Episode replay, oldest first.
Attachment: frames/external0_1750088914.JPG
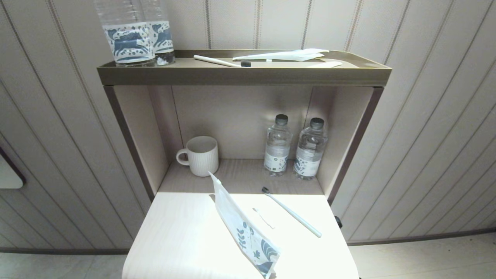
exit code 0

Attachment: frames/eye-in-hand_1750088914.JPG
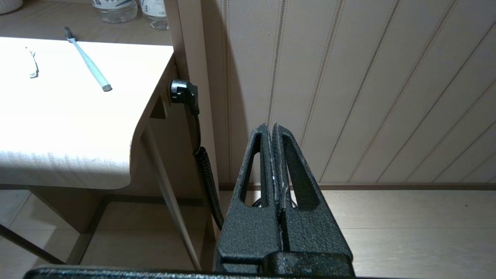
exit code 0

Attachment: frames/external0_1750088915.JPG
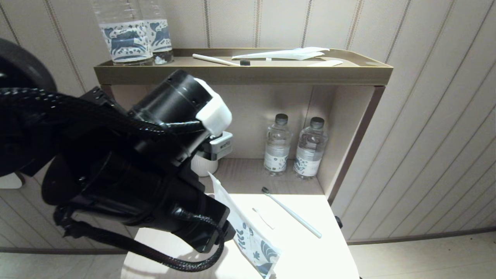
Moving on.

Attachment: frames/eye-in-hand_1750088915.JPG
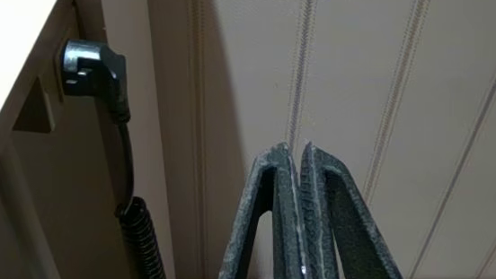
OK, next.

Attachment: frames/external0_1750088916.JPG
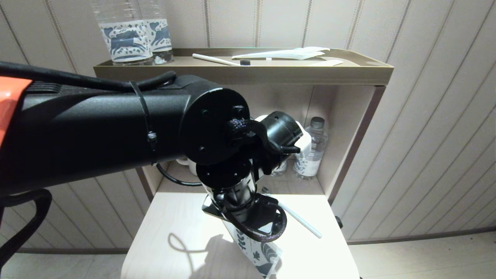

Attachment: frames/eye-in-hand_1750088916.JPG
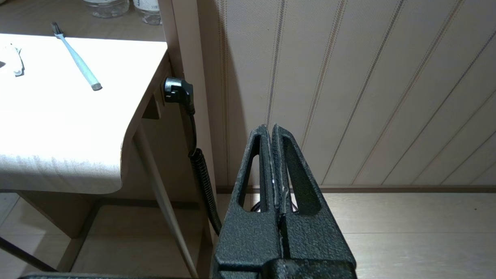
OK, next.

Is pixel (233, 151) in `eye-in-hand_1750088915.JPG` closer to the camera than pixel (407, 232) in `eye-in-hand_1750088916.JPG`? Yep
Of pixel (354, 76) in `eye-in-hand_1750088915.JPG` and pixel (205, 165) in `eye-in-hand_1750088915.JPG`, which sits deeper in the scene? pixel (205, 165) in `eye-in-hand_1750088915.JPG`
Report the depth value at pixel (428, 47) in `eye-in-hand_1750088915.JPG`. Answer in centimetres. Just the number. 77.0
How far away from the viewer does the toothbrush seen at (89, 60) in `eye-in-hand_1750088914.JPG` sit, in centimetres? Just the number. 36.5
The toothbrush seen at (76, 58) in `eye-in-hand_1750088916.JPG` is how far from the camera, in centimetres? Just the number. 35.6
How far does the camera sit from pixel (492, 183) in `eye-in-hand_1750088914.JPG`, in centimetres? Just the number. 117.3
